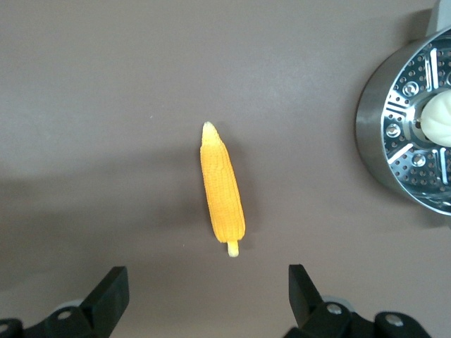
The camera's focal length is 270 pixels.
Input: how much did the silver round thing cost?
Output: Can't tell its price from a photo.
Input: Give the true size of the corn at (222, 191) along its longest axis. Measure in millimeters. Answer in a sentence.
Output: The estimated length of the corn at (222, 191) is 209 mm.
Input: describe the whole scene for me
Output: A yellow ear of corn lies near the middle of a plain grey-brown surface. Two black gripper fingers come in from the bottom edge, and a round silver object with a dark, patterned inside and a white center is cut off at the right edge.
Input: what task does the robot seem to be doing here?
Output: Probably reaching to pick something up
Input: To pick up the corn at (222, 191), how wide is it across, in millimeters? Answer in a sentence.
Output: The span of the corn at (222, 191) from edge to edge is 47 mm.
